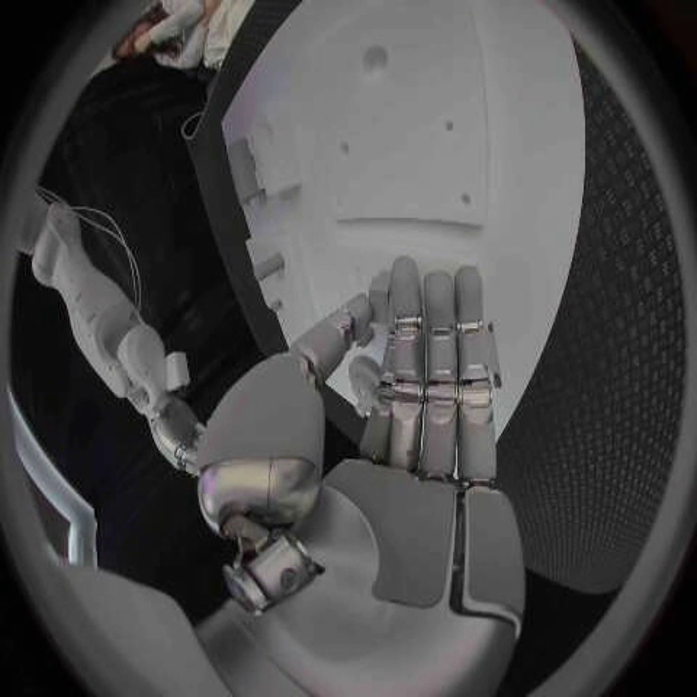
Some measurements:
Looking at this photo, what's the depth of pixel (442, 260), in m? 0.11 meters.
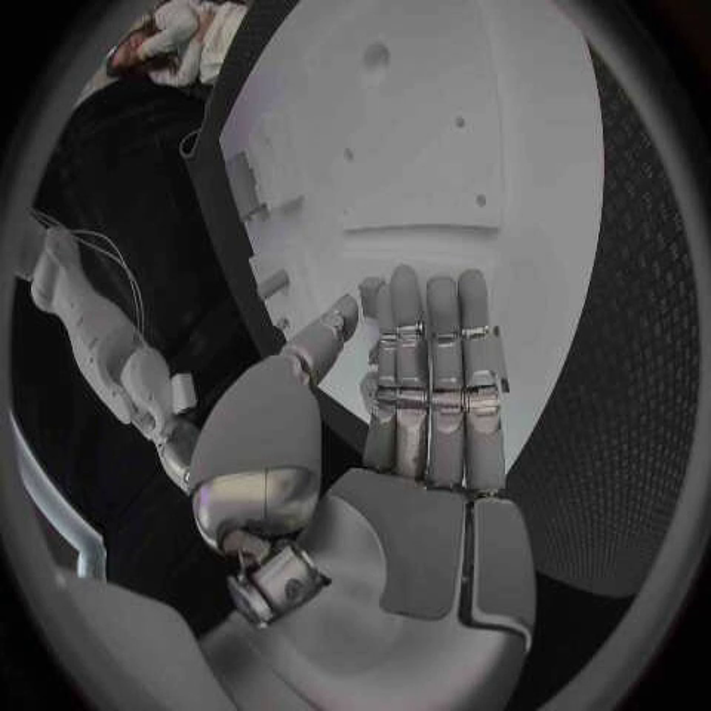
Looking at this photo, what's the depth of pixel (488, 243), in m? 0.09 meters.
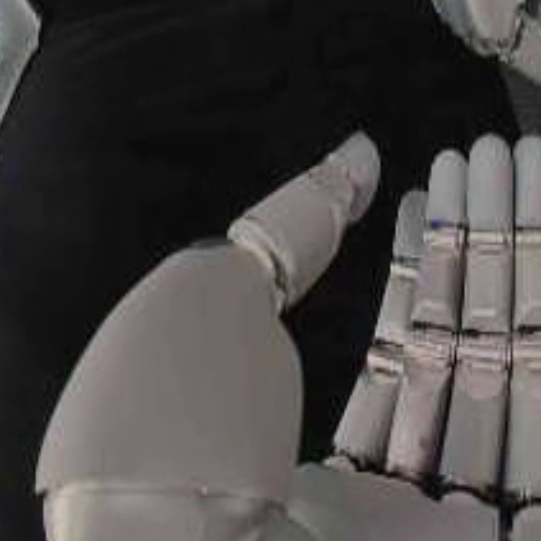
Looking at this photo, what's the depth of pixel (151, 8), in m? 1.12 meters.
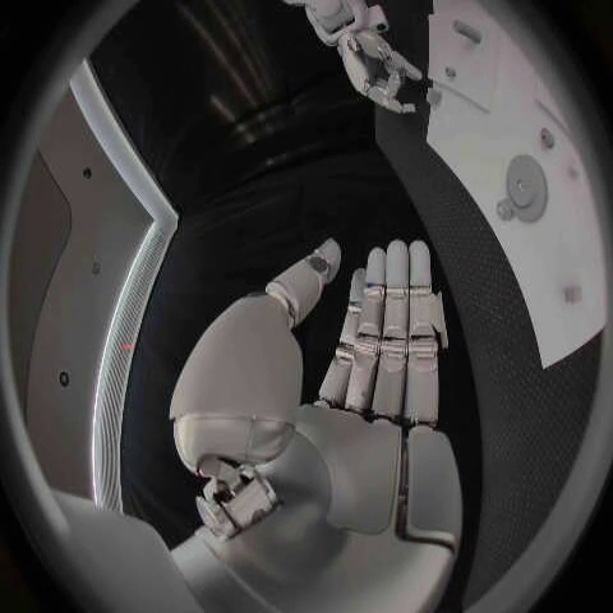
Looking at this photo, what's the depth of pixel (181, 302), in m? 0.91 meters.
